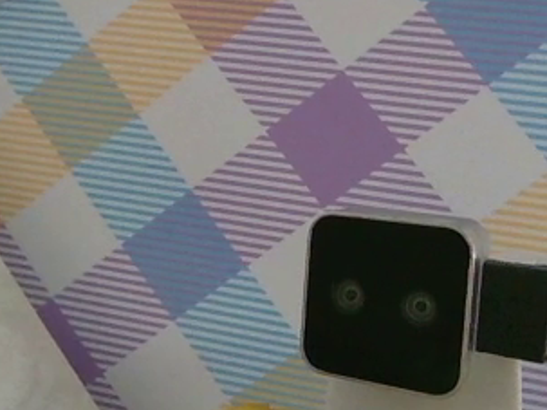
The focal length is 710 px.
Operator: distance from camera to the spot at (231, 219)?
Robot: 65.0 cm
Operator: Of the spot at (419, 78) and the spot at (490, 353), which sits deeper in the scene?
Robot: the spot at (419, 78)
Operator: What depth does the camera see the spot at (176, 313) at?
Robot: 66.4 cm
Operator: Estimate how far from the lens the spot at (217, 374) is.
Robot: 65.8 cm
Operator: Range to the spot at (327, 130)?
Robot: 63.0 cm
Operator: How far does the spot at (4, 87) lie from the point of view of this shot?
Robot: 69.1 cm
